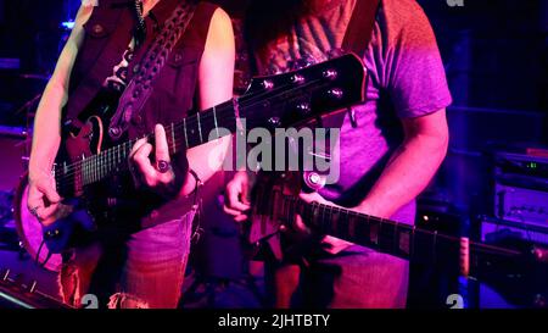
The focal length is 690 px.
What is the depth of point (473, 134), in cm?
222.5
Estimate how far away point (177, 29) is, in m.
1.918
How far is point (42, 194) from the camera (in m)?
2.093
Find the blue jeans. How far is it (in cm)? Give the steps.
Pixel: (340, 281)
Edges: (267, 283), (408, 278)
Apparent span = sqrt((408 - 267)^2 + (283 - 278)^2) = 141 px
Actual span: about 35.4 cm
Distance = focal length * actual span / apparent span = 690 * 35.4 / 141 = 173.2 cm
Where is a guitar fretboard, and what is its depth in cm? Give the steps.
Pixel: (386, 233)
Edges: (272, 206), (518, 257)
Apparent span = sqrt((518 - 272)^2 + (257 - 206)^2) = 251 px
Actual span: about 56.5 cm
Distance = focal length * actual span / apparent span = 690 * 56.5 / 251 = 155.3 cm
